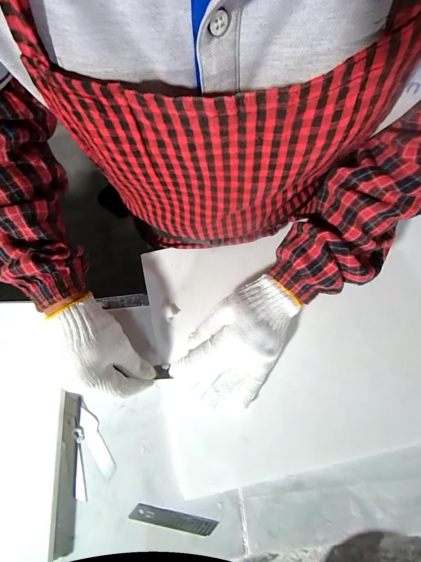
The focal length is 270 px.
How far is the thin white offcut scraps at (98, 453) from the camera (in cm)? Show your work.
Opposite edges: (81, 398), (84, 502)
True size ≈ 13.0 cm
Apparent size = √((84 − 81)² + (502 − 398)²) = 104 px
Depth = focal length × true size ÷ apparent size = 270 × 13.0 ÷ 104 = 33.8 cm
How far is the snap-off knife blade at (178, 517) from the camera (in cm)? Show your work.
Opposite edges: (132, 510), (214, 529)
True size ≈ 9.9 cm
Apparent size = √((214 − 132)² + (529 − 510)²) = 84 px
Depth = focal length × true size ÷ apparent size = 270 × 9.9 ÷ 84 = 31.8 cm
